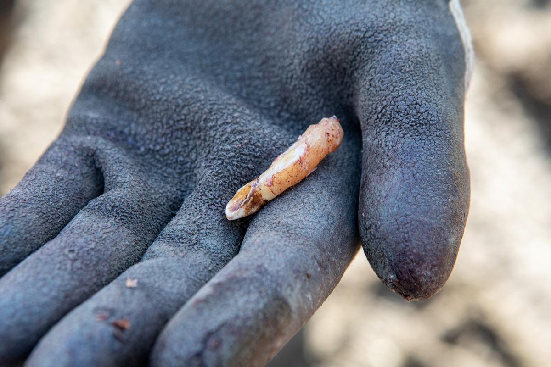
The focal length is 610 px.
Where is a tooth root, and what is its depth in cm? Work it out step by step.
Location: (287, 168)
Opposite edges: (228, 218), (339, 125)
Apparent size = sqrt((339 - 228)**2 + (218 - 125)**2) = 145 px
Physical size ~ 3.3 cm
Depth = focal length * physical size / apparent size = 610 * 3.3 / 145 = 13.9 cm
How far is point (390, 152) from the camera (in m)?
0.133
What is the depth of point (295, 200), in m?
0.136
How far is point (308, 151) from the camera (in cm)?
14.1
